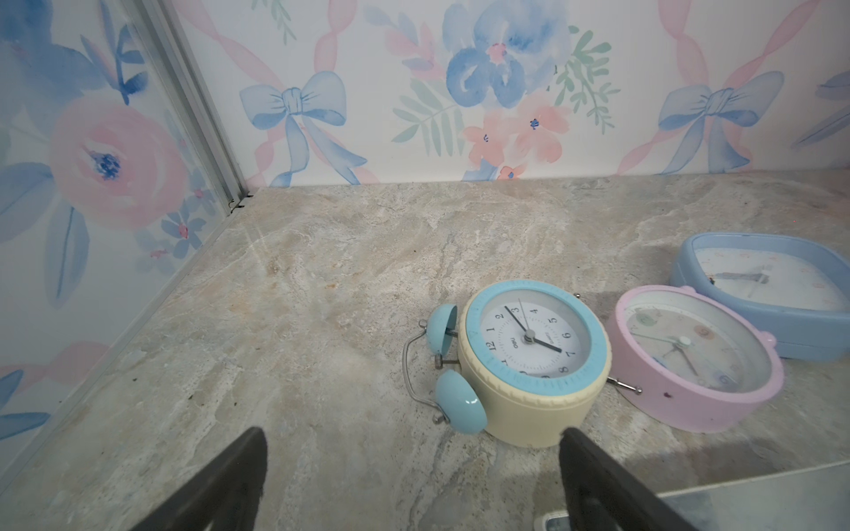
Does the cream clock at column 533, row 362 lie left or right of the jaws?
right

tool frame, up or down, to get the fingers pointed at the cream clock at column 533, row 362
down

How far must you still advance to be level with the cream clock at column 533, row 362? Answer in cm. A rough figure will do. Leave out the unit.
6

